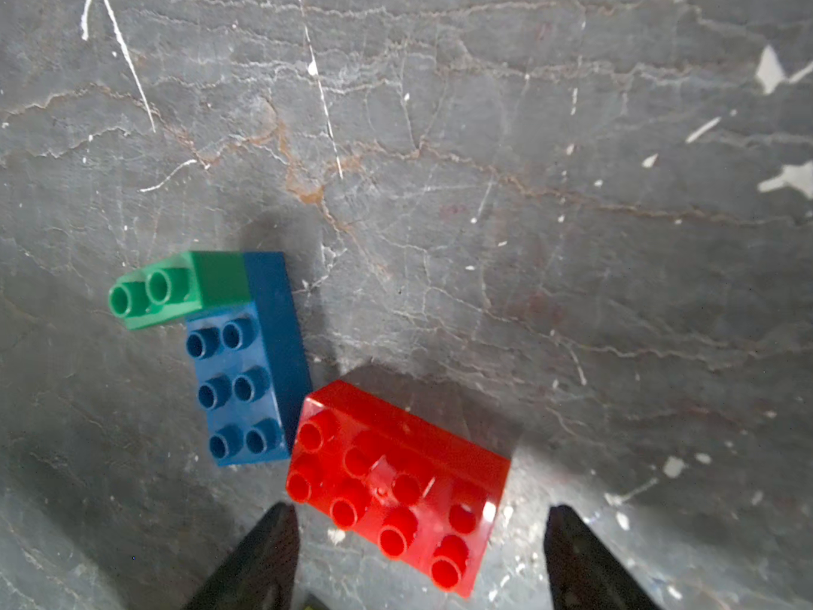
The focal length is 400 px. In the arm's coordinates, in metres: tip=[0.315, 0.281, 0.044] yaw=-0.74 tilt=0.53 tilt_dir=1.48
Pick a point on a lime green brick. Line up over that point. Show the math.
Lime green brick: pixel (194, 282)
Spot straight below the gripper: (446, 493)
Error right in the picture ≈ -0.067 m
Error up in the picture ≈ 0.053 m
Picture right, in the arm's axes = (cos(yaw), sin(yaw)) = (cos(-0.74), sin(-0.74)) = (0.738, -0.674)
Picture up, in the arm's axes = (-sin(yaw), cos(yaw)) = (0.674, 0.738)
Move = error right · picture right + error up · picture up = -0.067 · (0.738, -0.674) + 0.053 · (0.674, 0.738) = (-0.014, 0.084) m
Target = tip + move = (0.315, 0.281) + (-0.014, 0.084) = (0.301, 0.365) m
Length of the move = √((-0.014)² + 0.084²) = 0.085 m
Lined up before moving (within 0.02 m)? 0.085 ≥ 0.02, so no
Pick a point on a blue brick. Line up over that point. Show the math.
Blue brick: pixel (241, 342)
Spot straight below the gripper: (446, 493)
Error right in the picture ≈ -0.065 m
Error up in the picture ≈ 0.036 m
Picture right, in the arm's axes = (cos(yaw), sin(yaw)) = (cos(-0.74), sin(-0.74)) = (0.738, -0.674)
Picture up, in the arm's axes = (-sin(yaw), cos(yaw)) = (0.674, 0.738)
Move = error right · picture right + error up · picture up = -0.065 · (0.738, -0.674) + 0.036 · (0.674, 0.738) = (-0.024, 0.070) m
Target = tip + move = (0.315, 0.281) + (-0.024, 0.070) = (0.291, 0.351) m
Length of the move = √((-0.024)² + 0.070²) = 0.074 m
Lined up before moving (within 0.02 m)? 0.074 ≥ 0.02, so no
